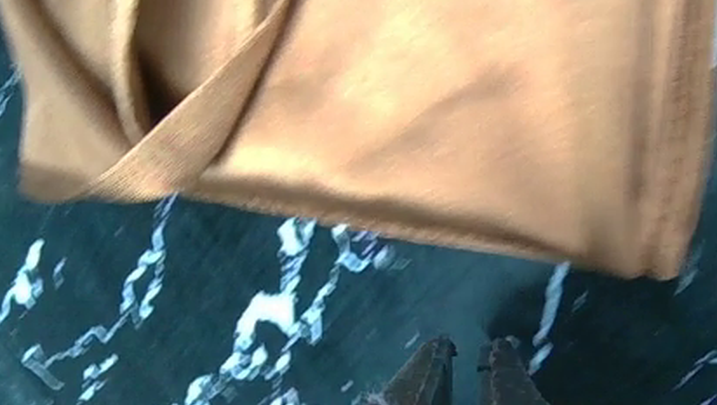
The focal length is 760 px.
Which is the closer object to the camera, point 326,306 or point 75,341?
point 326,306

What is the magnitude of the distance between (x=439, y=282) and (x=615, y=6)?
0.231 feet

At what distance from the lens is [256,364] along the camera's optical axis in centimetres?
20.9

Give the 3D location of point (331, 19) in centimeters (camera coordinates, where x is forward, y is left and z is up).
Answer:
(16.2, 0.5, 3.7)

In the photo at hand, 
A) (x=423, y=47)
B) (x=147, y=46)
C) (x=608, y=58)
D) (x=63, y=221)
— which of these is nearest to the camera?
(x=608, y=58)

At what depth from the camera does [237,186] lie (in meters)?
0.18

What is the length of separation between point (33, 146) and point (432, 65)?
0.12 meters

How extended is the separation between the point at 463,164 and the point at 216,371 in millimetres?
108

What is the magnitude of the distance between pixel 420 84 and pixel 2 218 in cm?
17.3

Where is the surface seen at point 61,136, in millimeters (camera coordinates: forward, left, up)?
(207, 72, 16)

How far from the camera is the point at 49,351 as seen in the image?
26.8 cm

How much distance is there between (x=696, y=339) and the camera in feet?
0.44

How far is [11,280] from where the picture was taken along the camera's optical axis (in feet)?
0.90

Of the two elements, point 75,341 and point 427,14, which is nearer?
point 427,14

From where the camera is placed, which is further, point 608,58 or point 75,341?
point 75,341

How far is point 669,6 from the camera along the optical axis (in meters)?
0.12

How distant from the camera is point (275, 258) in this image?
0.20m

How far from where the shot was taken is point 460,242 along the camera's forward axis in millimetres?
154

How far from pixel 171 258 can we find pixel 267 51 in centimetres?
7.7

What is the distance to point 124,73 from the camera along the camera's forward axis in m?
0.19

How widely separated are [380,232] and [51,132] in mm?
91

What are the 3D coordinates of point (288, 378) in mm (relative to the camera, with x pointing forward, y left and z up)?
(202, 18, -46)

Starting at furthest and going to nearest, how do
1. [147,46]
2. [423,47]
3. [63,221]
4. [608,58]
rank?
[63,221]
[147,46]
[423,47]
[608,58]
